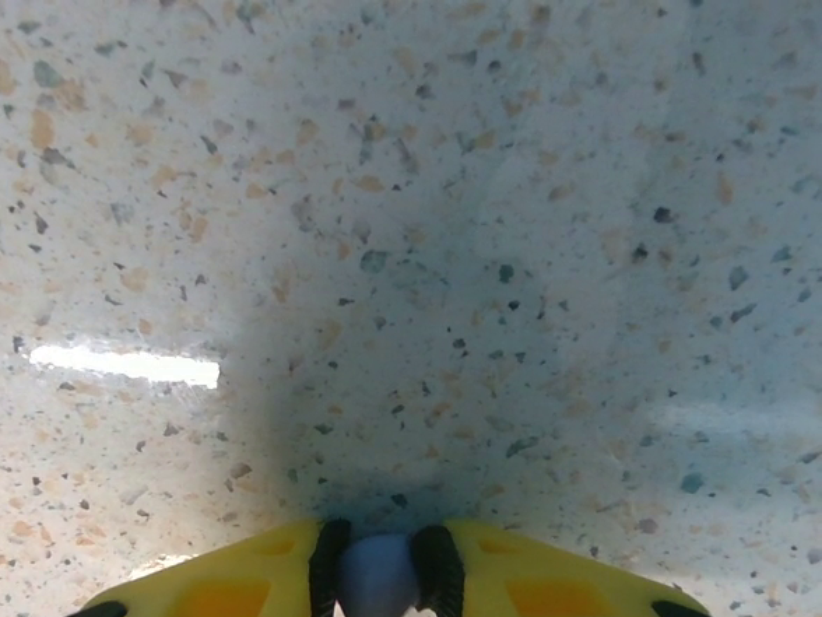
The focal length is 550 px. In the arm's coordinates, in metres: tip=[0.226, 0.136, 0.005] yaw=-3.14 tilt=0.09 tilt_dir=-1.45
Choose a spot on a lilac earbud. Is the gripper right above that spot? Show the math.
Lilac earbud: pixel (375, 584)
Going straight down, the gripper lands at: (384, 544)
Gap right in the picture ~ -0.001 m
Gap up in the picture ~ 0.002 m
Picture right, in the arm's axes = (cos(yaw), sin(yaw)) = (cos(-3.14), sin(-3.14)) = (-1.000, -0.002)
Picture up, in the arm's axes = (-sin(yaw), cos(yaw)) = (0.002, -1.000)
Move = gap right * picture right + gap up * picture up = -0.001 * (-1.000, -0.002) + 0.002 * (0.002, -1.000) = (0.001, -0.002) m
Goal = tip + move = (0.226, 0.136) + (0.001, -0.002) = (0.227, 0.134) m
Distance to move = sqrt(0.001**2 + (-0.002)**2) = 0.002 m
Lined up (within 0.02 m)? 0.002 < 0.02, so yes
